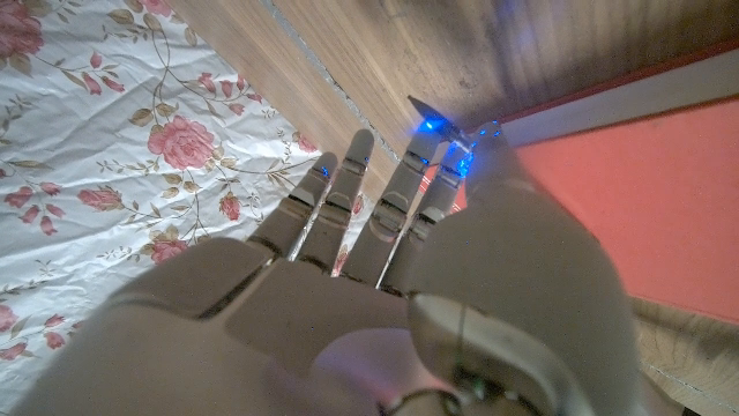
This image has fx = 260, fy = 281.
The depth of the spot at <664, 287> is 16.0 centimeters.
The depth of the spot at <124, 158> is 38.2 centimeters.
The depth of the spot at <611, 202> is 12.8 centimeters.
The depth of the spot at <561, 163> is 12.6 centimeters.
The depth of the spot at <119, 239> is 40.3 centimeters.
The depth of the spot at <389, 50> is 18.4 centimeters.
